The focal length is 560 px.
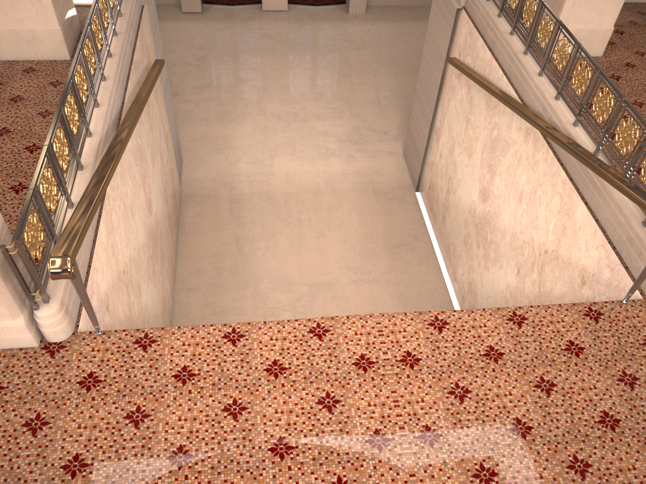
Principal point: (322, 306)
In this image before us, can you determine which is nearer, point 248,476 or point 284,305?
point 248,476

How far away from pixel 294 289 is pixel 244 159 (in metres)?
3.15

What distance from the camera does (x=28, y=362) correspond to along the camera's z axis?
347 cm

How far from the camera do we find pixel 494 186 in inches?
255

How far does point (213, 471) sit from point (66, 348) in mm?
1303

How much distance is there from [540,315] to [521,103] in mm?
2633

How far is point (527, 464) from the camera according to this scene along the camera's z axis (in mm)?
3200

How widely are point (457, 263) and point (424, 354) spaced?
4440 mm

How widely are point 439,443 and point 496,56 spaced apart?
16.2ft

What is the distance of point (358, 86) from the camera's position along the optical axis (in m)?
11.5

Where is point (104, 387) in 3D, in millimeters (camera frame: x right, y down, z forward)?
(-1329, 500, 3378)

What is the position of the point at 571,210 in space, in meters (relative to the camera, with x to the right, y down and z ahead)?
(2.20, -0.85, 4.93)

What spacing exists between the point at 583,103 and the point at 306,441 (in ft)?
12.7

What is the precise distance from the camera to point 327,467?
10.3 ft

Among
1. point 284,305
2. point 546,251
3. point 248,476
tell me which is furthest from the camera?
point 284,305

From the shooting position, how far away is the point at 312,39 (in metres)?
12.7

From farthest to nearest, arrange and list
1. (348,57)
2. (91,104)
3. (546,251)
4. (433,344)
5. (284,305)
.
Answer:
1. (348,57)
2. (284,305)
3. (546,251)
4. (91,104)
5. (433,344)

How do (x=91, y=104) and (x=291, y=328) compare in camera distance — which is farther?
(x=91, y=104)

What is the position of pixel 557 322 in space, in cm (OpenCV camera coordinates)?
(164, 12, 388)

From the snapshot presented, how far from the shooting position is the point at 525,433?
3324mm

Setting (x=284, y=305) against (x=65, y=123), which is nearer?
(x=65, y=123)

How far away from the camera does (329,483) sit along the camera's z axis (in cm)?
307

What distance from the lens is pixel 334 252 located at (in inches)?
331
